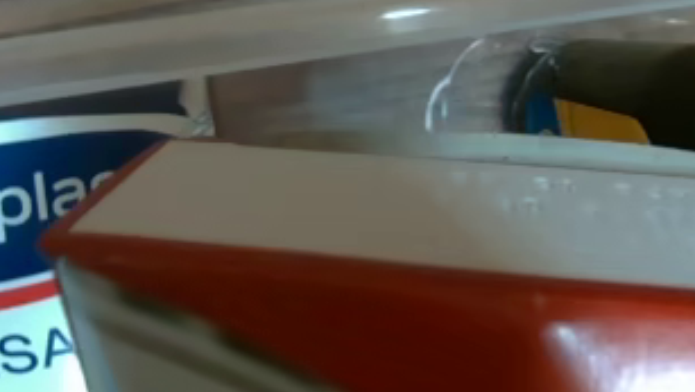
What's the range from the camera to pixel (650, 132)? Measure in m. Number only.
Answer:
0.134
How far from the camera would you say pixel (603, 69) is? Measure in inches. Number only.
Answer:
6.2
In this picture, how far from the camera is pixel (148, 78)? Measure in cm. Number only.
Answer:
16.9
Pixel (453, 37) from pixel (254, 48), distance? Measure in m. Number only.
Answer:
0.047
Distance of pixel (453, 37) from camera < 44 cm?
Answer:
yes
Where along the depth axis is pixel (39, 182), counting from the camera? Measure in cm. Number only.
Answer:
12.5
